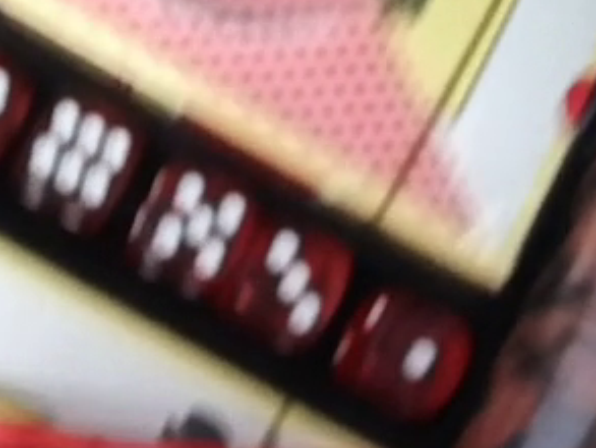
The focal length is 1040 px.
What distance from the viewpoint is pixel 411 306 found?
15.9 centimetres

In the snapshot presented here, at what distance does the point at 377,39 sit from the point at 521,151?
0.028 meters

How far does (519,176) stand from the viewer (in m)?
0.160

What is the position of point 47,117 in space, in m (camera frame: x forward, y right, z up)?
(0.148, -0.037, 0.016)

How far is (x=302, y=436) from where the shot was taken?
149 mm

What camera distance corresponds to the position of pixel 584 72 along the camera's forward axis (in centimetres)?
16.4

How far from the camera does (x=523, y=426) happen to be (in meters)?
0.147

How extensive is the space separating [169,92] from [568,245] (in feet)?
0.212

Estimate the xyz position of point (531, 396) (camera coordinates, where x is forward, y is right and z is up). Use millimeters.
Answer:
(148, 34, -25)

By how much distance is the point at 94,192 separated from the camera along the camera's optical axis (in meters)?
0.149

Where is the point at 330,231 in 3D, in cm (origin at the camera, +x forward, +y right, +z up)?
(15.7, 0.5, -0.1)

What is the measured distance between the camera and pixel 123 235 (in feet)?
0.491

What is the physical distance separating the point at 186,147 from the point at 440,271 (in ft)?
0.142

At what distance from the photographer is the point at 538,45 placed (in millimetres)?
162

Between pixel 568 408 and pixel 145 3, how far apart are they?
0.276 ft

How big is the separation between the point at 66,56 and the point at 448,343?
0.237 feet

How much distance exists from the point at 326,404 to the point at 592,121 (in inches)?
2.41

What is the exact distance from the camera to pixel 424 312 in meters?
0.160
